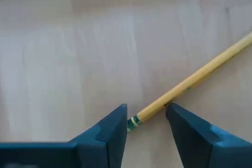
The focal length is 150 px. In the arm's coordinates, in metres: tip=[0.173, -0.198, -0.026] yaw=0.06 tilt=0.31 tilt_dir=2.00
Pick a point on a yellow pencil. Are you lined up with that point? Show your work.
Yellow pencil: at (207, 65)
Spot straight below the gripper: (151, 109)
Offset right in the image ≈ 0.034 m
Offset up in the image ≈ 0.031 m
Image right, in the arm's axes = (cos(yaw), sin(yaw)) = (cos(0.06), sin(0.06)) = (0.998, 0.060)
Image up, in the arm's axes = (-sin(yaw), cos(yaw)) = (-0.060, 0.998)
Move = offset right * image right + offset up * image up = 0.034 * (0.998, 0.060) + 0.031 * (-0.060, 0.998) = (0.032, 0.033) m
Goal = tip + move = (0.173, -0.198) + (0.032, 0.033) = (0.205, -0.165) m
Distance to move = sqrt(0.032^2 + 0.033^2) = 0.046 m
Lined up (within 0.02 m)? 0.046 >= 0.02, so no
